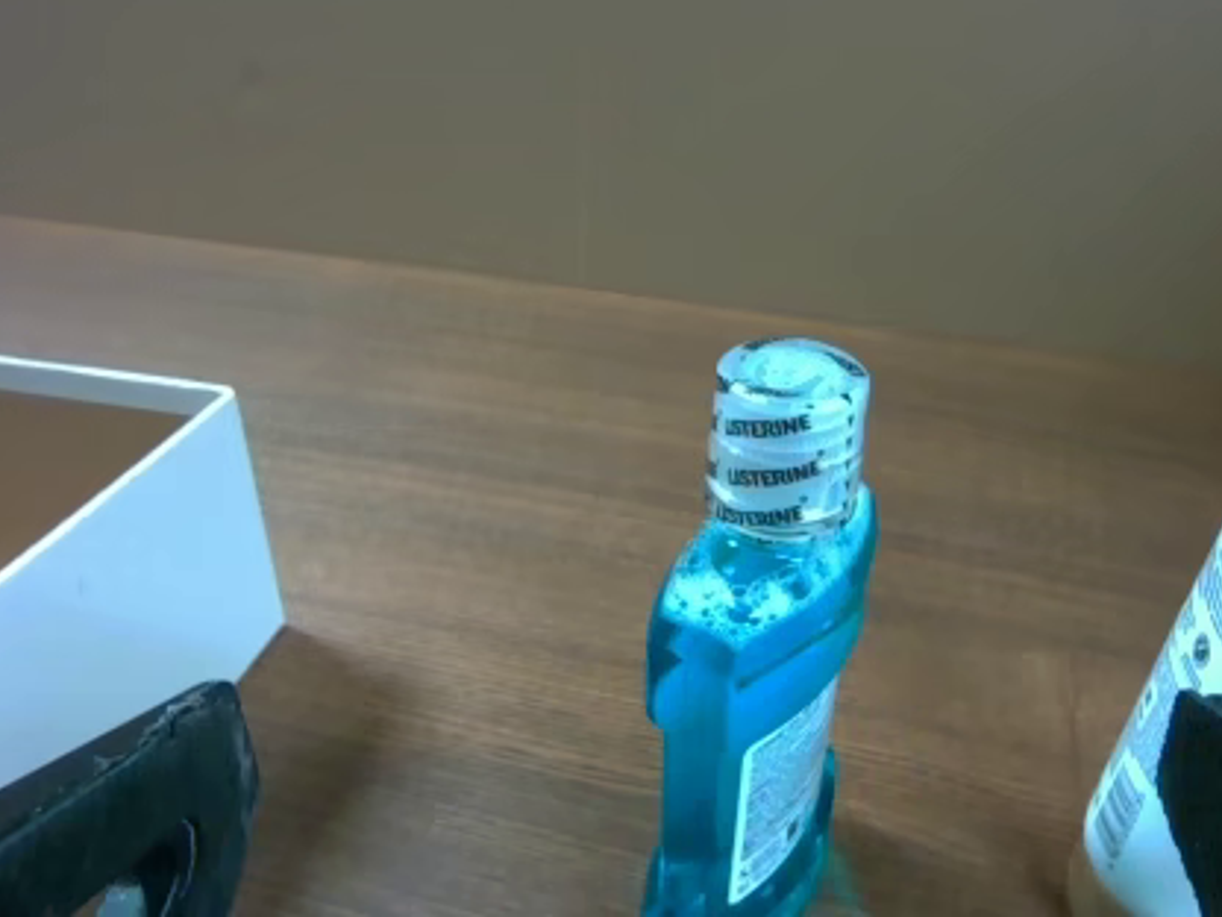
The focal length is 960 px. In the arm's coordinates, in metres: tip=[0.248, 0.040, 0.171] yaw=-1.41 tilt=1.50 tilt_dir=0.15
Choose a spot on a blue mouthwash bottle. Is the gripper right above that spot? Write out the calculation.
Blue mouthwash bottle: pixel (756, 621)
Where the gripper would land: below the image
Offset right in the image ≈ 0.009 m
Offset up in the image ≈ 0.075 m
Image right, in the arm's axes = (cos(yaw), sin(yaw)) = (cos(-1.41), sin(-1.41)) = (0.160, -0.987)
Image up, in the arm's axes = (-sin(yaw), cos(yaw)) = (0.987, 0.160)
Move = offset right × image right + offset up × image up = 0.009 × (0.160, -0.987) + 0.075 × (0.987, 0.160) = (0.075, 0.003) m
Goal = tip + move = (0.248, 0.040) + (0.075, 0.003) = (0.323, 0.043) m
Length of the move = √(0.075² + 0.003²) = 0.075 m
Lined up (within 0.02 m)? 0.075 ≥ 0.02, so no
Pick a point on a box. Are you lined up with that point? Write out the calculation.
Box: pixel (39, 577)
Where the gripper would land: below the image
Offset right in the image ≈ -0.167 m
Offset up in the image ≈ 0.117 m
Image right, in the arm's axes = (cos(yaw), sin(yaw)) = (cos(-1.41), sin(-1.41)) = (0.160, -0.987)
Image up, in the arm's axes = (-sin(yaw), cos(yaw)) = (0.987, 0.160)
Move = offset right × image right + offset up × image up = -0.167 × (0.160, -0.987) + 0.117 × (0.987, 0.160) = (0.089, 0.184) m
Goal = tip + move = (0.248, 0.040) + (0.089, 0.184) = (0.337, 0.224) m
Length of the move = √(0.089² + 0.184²) = 0.204 m
Lined up (within 0.02 m)? 0.204 ≥ 0.02, so no
